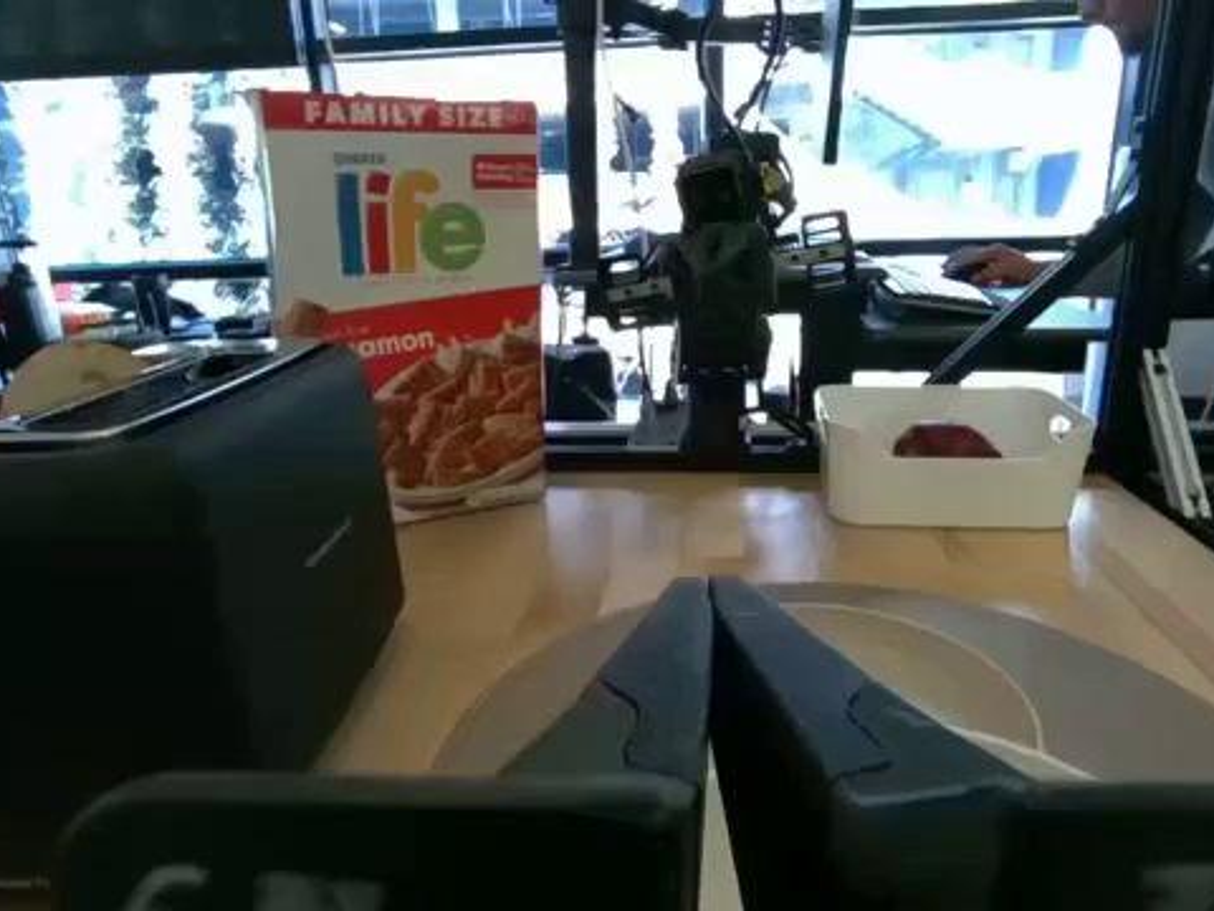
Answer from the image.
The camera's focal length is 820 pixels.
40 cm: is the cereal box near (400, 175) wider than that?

nope

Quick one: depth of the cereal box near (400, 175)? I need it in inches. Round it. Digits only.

23

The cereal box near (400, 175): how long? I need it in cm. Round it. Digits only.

31

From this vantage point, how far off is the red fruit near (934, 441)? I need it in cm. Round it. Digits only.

64

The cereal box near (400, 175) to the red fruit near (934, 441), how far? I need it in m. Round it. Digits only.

0.45

